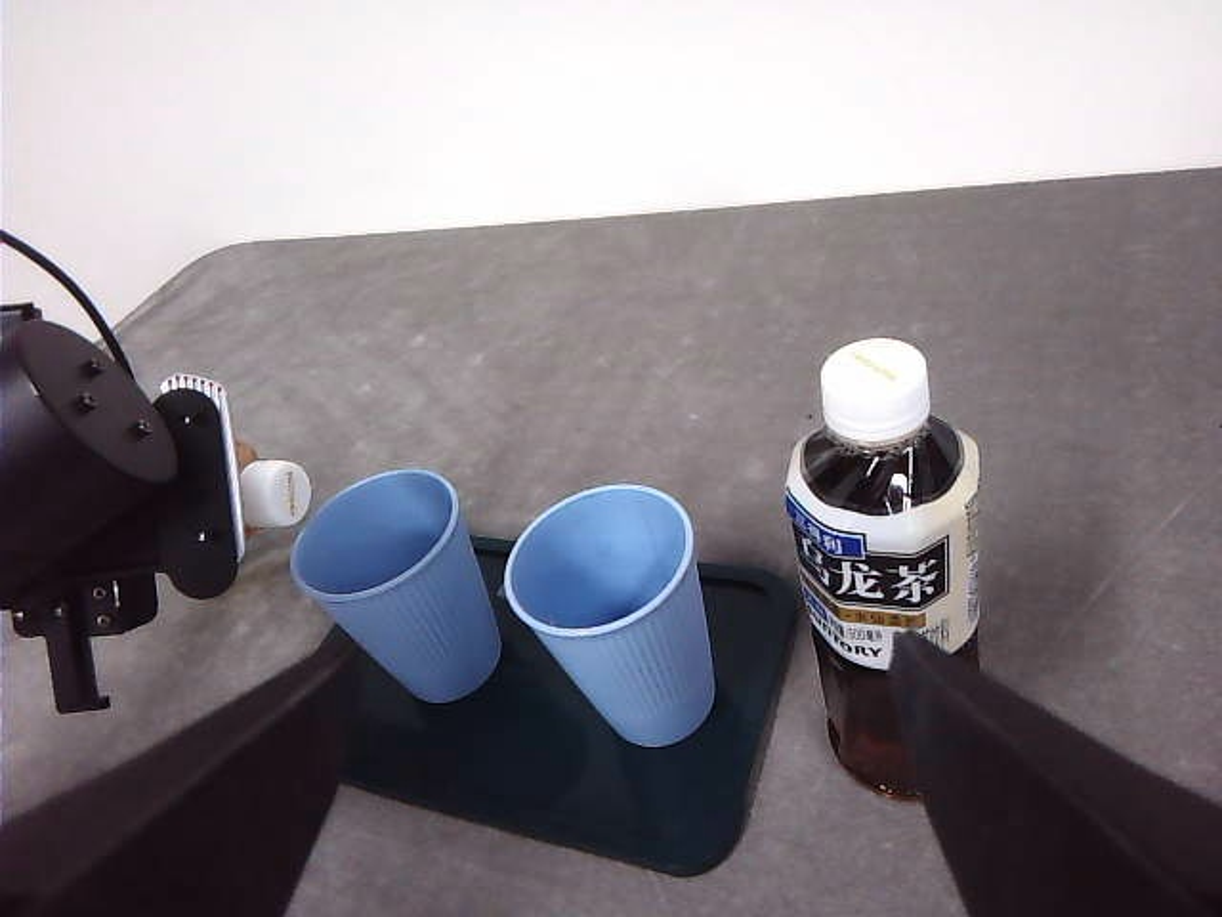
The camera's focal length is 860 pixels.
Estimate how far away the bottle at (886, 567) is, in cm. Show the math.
True size ≈ 5.6 cm
Edge pixels: (799, 567), (976, 567)
Size in pixels = 976 − 799 = 177 px
Distance from the camera = focal length × true size ÷ size in pixels = 860 × 5.6 ÷ 177 = 27.2 cm
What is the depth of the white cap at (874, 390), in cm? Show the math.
True size ≈ 2.9 cm
Edge pixels: (821, 396), (926, 386)
Size in pixels = √((926 − 821)² + (396 − 386)²) = 105 px
Distance from the camera = focal length × true size ÷ size in pixels = 860 × 2.9 ÷ 105 = 23.8 cm
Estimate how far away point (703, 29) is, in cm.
68.3
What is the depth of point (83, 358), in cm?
29.2
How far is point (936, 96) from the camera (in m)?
0.664
